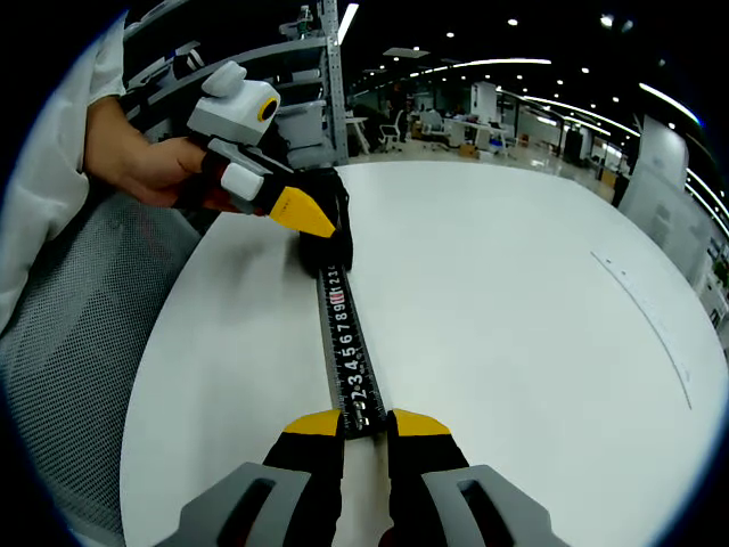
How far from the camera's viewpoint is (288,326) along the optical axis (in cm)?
18.1

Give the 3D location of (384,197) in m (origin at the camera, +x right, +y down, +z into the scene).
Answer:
(0.026, -0.149, 0.377)

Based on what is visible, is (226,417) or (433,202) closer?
(226,417)

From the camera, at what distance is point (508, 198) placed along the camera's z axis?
0.375 metres

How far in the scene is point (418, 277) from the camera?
0.219 meters

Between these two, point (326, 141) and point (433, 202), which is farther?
point (326, 141)

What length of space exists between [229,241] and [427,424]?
33.8 cm

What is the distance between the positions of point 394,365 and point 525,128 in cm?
626.1

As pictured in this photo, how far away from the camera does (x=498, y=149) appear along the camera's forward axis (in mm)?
3481

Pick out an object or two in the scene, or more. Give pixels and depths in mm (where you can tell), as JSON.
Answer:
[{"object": "case", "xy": [332, 217]}, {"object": "blade", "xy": [345, 352], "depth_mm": 146}]

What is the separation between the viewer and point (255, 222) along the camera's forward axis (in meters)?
0.342

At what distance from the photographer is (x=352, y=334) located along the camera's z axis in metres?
0.159

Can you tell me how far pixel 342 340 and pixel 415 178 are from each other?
418mm

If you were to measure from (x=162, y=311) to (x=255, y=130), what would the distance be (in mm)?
218

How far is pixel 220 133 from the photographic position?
0.135 meters

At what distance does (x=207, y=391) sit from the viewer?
0.132 m

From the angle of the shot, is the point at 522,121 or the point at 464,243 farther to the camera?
the point at 522,121

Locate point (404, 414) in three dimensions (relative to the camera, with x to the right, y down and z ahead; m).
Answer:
(0.016, 0.056, 0.097)
